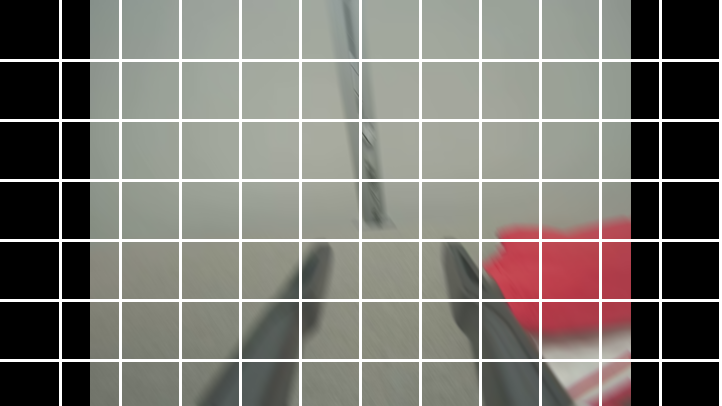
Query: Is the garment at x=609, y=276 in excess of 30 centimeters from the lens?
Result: No
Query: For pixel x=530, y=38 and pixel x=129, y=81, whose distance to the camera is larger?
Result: Pixel x=129, y=81
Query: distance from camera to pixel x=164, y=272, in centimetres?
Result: 42.8 centimeters
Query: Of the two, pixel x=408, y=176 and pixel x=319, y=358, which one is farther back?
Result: Pixel x=408, y=176
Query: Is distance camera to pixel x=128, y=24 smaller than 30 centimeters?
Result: No
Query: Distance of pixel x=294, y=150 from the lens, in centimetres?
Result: 75.7 centimeters
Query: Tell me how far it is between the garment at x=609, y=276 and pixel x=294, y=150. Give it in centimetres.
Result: 69.9 centimeters
